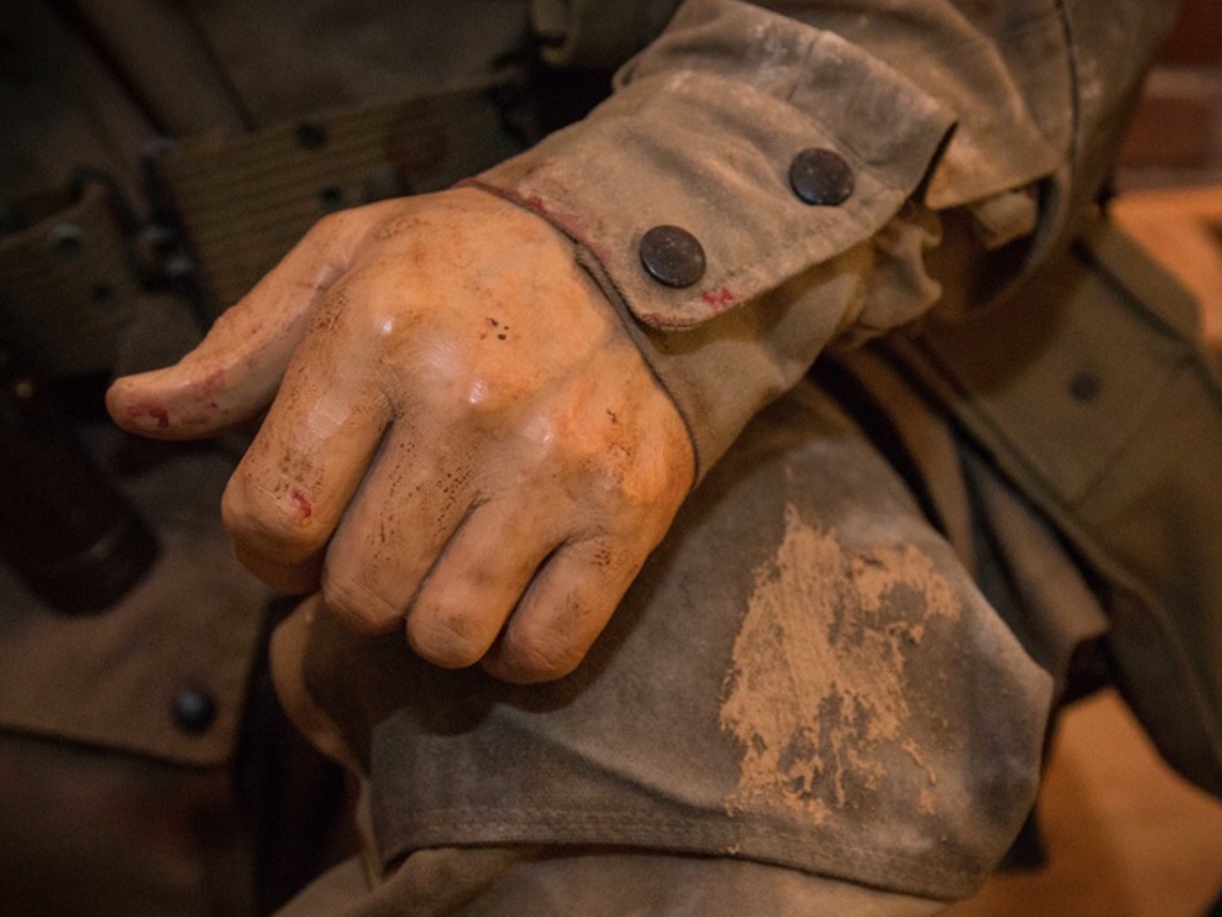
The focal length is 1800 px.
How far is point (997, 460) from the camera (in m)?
0.501
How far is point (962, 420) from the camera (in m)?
0.500
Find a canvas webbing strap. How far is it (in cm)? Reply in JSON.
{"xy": [229, 213], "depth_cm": 48.4}
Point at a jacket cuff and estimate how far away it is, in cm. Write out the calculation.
Position in the image: (742, 210)
Opposite edges: (617, 306), (906, 81)
Span in pixels = sqrt((906 - 617)**2 + (306 - 81)**2) = 366 px
Real span ~ 8.0 cm
Depth = focal length * real span / span in pixels = 1800 * 8.0 / 366 = 39.3 cm
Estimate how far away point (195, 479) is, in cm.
53.3
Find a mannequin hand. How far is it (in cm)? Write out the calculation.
Position in the image: (436, 431)
Opposite edges: (227, 313), (645, 555)
Span in pixels = sqrt((645 - 227)**2 + (555 - 313)**2) = 483 px
Real span ~ 9.6 cm
Depth = focal length * real span / span in pixels = 1800 * 9.6 / 483 = 35.8 cm
